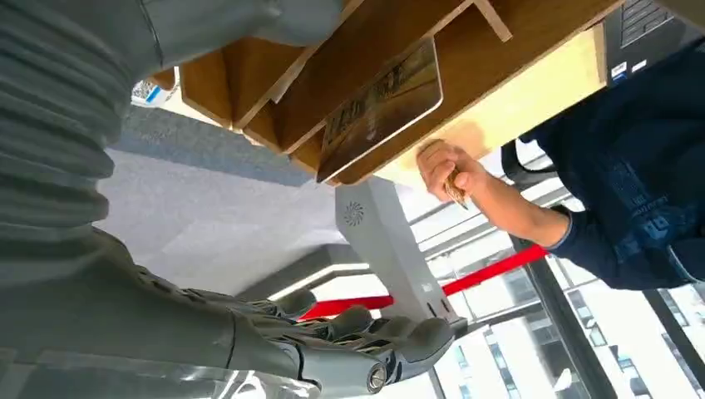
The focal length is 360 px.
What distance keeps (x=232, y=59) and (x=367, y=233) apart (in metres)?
1.082

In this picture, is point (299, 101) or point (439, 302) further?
point (439, 302)

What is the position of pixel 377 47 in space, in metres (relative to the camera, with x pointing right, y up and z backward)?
(0.009, 0.059, -0.137)

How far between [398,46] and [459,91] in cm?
3.1

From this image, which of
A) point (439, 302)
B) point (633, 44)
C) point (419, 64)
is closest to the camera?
point (419, 64)

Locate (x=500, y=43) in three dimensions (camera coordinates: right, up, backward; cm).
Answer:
(5.4, 5.8, -13.2)

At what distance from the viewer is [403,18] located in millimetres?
131

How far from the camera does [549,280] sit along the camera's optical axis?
2200mm

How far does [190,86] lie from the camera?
0.472 ft

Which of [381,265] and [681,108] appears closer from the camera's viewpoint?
[681,108]

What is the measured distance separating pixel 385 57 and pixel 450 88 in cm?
3.0

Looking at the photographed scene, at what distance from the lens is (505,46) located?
0.130 m

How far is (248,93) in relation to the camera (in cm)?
15.0

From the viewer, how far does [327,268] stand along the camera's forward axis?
2.650 meters

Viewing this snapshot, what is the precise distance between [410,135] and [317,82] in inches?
1.82

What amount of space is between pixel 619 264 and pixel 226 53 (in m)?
0.608

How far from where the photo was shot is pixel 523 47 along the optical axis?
0.126 m

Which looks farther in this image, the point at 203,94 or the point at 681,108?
the point at 681,108

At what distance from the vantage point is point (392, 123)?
0.369ft

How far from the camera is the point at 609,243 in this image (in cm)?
54.0

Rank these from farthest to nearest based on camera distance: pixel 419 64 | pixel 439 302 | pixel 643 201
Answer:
1. pixel 439 302
2. pixel 643 201
3. pixel 419 64

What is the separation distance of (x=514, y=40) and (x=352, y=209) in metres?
1.168

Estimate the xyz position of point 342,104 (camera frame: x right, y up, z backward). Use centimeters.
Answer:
(-0.4, 3.9, -14.5)
